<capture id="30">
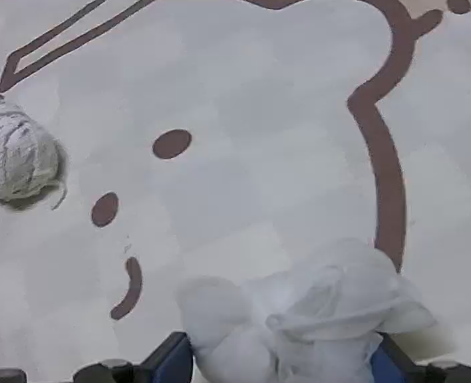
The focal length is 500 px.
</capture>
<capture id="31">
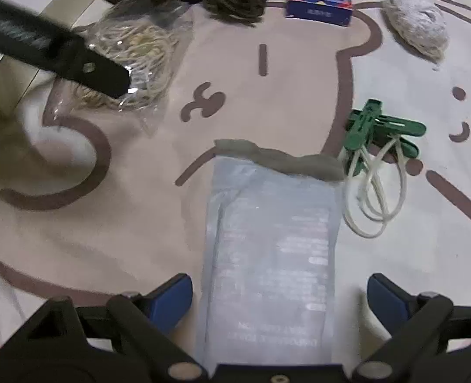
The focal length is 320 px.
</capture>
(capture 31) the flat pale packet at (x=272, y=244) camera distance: 0.181 meters
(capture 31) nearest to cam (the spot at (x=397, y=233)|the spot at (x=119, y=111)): the spot at (x=397, y=233)
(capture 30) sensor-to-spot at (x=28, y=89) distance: 0.290 meters
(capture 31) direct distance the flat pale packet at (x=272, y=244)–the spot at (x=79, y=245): 0.122 meters
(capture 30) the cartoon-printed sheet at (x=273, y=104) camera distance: 0.232 meters
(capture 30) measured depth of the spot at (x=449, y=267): 0.173 meters
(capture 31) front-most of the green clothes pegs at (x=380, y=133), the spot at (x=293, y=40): the green clothes pegs at (x=380, y=133)
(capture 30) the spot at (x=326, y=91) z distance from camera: 0.227 meters
